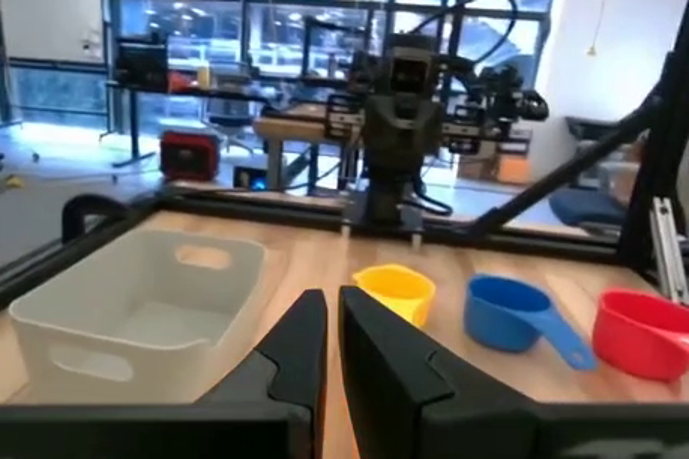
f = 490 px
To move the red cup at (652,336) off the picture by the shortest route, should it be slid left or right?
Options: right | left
right
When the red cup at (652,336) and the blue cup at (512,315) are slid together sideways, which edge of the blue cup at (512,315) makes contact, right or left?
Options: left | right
right
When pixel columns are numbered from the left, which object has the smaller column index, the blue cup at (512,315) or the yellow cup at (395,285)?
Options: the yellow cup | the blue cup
the yellow cup
